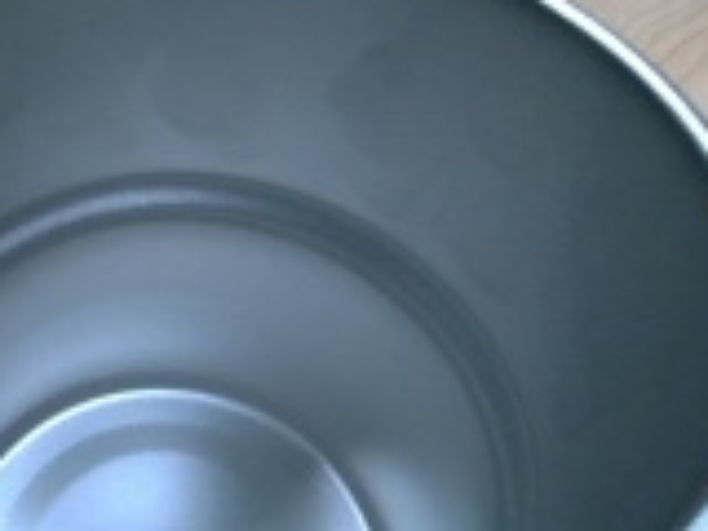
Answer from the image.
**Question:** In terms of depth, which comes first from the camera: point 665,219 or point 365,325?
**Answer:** Point 665,219.

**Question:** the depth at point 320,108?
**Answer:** 112 millimeters.

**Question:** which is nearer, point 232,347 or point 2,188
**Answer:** Point 2,188.

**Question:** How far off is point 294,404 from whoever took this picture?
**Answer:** 136 millimeters.

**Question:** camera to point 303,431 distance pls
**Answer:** 137 millimeters.

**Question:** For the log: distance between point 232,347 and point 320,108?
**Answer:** 38 millimeters.

